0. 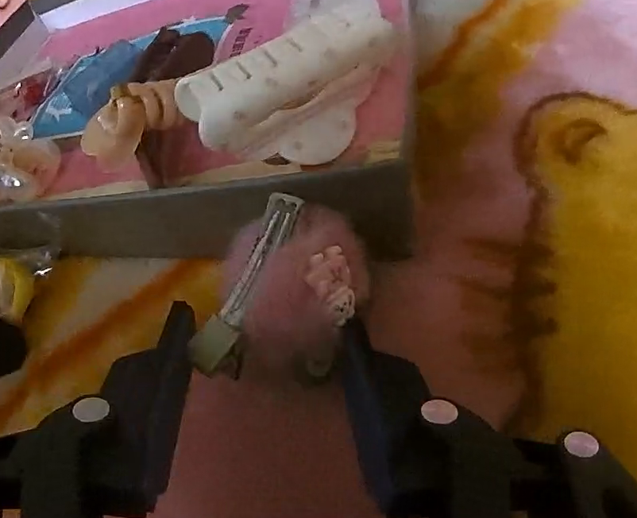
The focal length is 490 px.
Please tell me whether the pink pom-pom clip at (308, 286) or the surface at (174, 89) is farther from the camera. the surface at (174, 89)
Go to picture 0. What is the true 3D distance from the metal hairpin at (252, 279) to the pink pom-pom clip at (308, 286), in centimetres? 1.3 cm
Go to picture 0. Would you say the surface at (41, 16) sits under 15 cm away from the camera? nope
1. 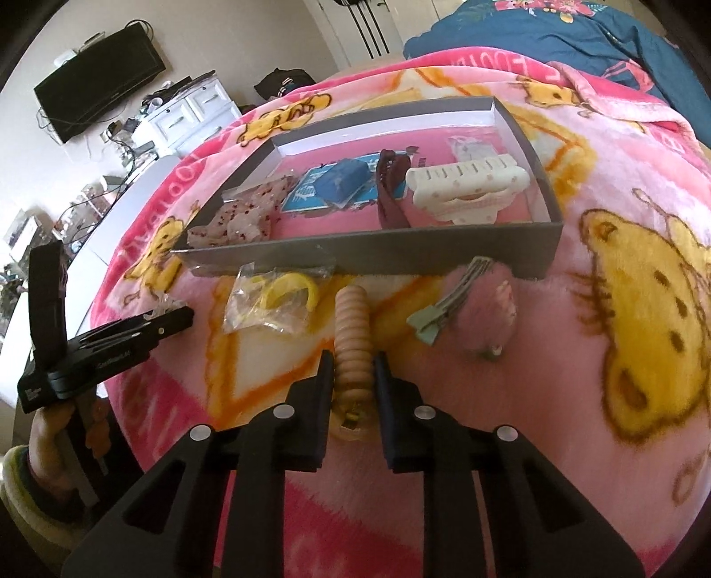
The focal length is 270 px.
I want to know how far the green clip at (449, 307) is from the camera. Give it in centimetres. 10.3 cm
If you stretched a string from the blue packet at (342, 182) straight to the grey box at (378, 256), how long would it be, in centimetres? 8.9 cm
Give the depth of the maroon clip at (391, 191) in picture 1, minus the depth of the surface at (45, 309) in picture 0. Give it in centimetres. 2.5 cm
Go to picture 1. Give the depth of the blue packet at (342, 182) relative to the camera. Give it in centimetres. 20.4 cm
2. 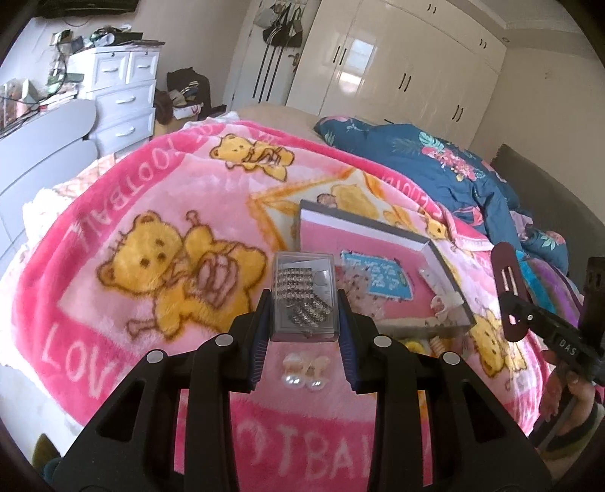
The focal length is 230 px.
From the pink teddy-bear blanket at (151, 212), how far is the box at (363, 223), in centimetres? 37.0 cm
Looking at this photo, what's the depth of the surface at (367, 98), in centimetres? 223.6 cm
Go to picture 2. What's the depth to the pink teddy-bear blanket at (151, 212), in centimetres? 29.8 cm
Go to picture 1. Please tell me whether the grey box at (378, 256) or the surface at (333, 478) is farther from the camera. the grey box at (378, 256)
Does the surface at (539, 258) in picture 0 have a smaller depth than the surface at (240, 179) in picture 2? yep
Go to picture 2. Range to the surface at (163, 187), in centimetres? 34.5 cm
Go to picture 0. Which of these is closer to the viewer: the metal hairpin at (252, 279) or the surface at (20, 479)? the surface at (20, 479)
